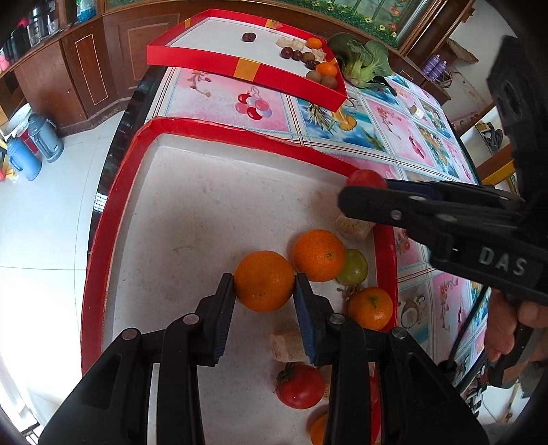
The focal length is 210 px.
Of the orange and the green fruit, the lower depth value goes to the orange.
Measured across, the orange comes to 33 mm.
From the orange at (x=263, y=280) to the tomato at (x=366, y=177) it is 87 mm.
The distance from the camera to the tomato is 118 mm.
